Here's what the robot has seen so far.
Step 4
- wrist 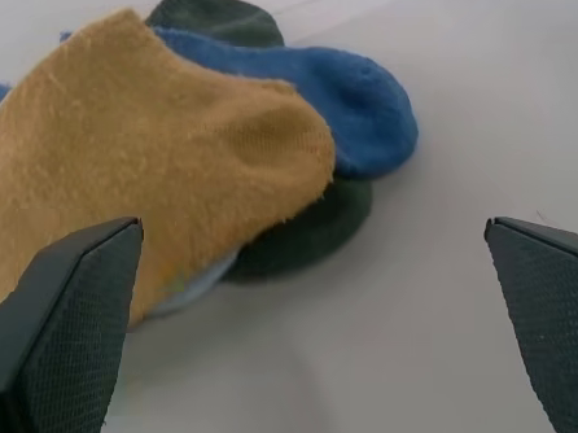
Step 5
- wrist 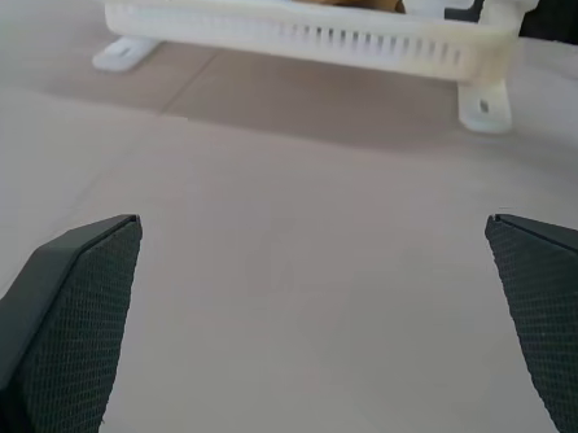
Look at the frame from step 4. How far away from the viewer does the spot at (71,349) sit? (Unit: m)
0.068 meters
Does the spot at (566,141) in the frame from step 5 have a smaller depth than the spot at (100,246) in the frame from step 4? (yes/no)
no
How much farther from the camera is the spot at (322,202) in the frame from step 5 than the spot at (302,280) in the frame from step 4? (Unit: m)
0.184 meters
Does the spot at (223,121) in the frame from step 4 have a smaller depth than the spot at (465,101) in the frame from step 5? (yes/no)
yes
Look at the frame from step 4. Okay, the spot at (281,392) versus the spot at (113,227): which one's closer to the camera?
the spot at (113,227)
